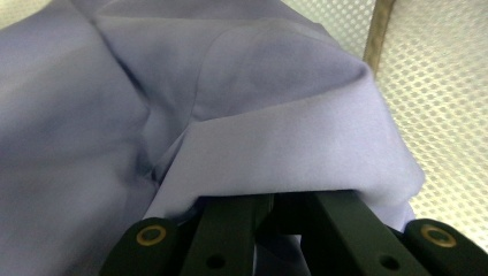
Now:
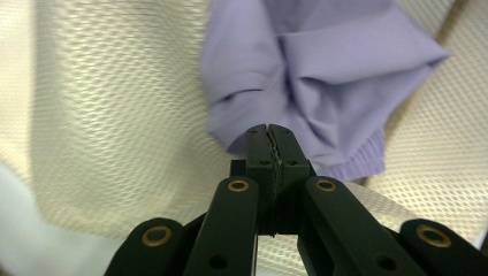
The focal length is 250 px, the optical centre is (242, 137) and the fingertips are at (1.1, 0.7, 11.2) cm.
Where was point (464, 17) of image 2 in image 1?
[396, 21]
